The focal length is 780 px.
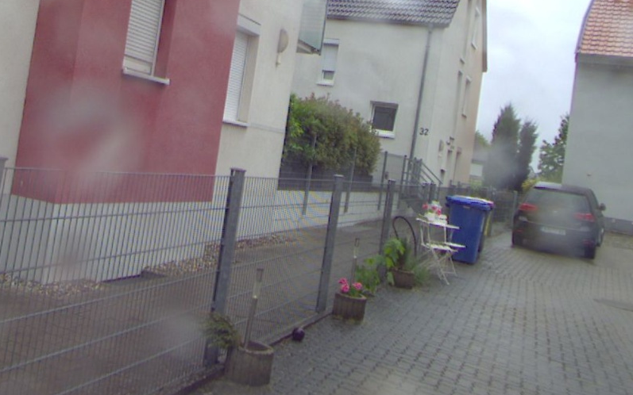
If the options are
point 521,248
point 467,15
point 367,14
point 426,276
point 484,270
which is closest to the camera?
point 426,276

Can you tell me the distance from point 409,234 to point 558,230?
9092 millimetres

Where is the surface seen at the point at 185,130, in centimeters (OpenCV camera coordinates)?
(-153, -74, 899)

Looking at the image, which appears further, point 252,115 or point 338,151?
point 338,151

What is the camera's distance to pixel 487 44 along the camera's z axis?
33.7m

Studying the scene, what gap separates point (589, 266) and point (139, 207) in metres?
12.2

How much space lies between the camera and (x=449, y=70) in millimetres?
27047

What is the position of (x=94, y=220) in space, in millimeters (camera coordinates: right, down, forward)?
(-2160, 233, 7503)

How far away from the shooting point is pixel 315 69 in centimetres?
2672

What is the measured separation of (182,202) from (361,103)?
17.5m

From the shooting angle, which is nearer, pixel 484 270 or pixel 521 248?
pixel 484 270

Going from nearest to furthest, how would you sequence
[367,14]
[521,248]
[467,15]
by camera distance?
1. [521,248]
2. [367,14]
3. [467,15]

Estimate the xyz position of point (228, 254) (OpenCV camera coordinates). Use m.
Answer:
(-1.22, 0.75, 10.76)

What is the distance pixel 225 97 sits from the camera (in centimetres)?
987

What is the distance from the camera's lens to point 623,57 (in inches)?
1084

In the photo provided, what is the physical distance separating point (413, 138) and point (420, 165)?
0.90 meters

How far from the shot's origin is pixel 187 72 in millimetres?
8794

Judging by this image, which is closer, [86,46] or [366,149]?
[86,46]

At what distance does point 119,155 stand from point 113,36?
3.89 ft

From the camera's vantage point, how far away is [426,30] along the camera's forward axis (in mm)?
25556

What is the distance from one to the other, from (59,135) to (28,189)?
0.57 metres

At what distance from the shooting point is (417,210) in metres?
12.0

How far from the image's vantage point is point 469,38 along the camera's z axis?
99.4ft
